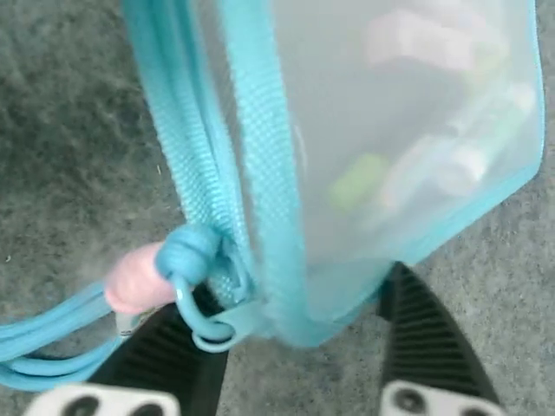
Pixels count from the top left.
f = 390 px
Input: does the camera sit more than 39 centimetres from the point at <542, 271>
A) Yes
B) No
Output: B
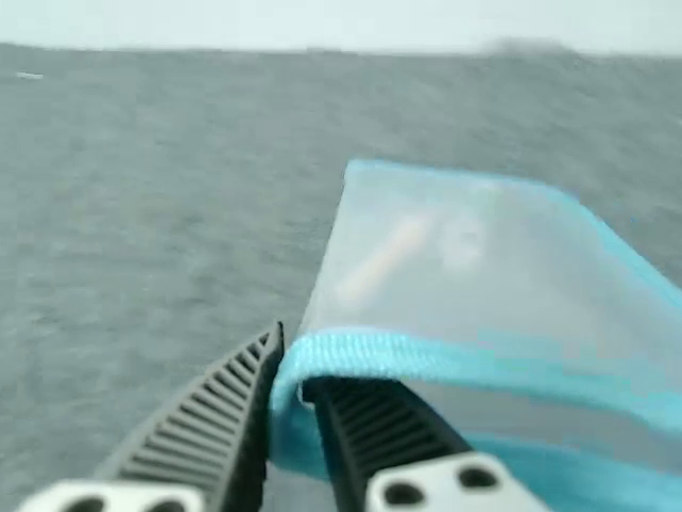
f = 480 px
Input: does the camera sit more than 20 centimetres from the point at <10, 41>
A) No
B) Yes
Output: B
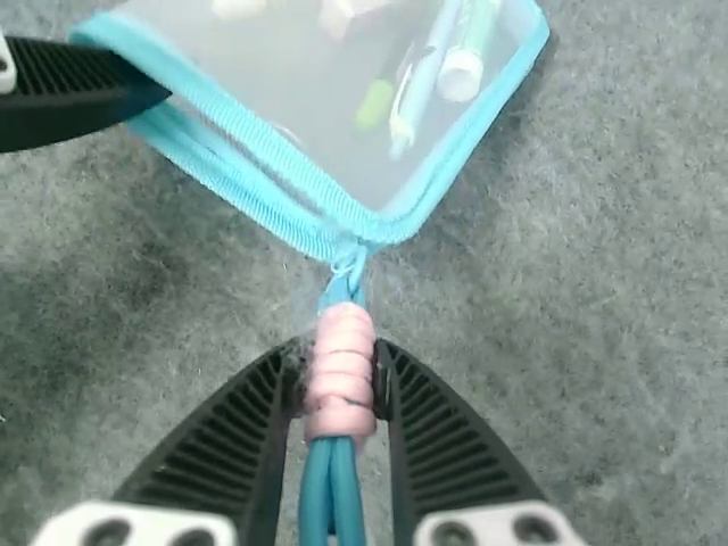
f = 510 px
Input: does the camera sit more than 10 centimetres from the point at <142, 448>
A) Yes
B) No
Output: A
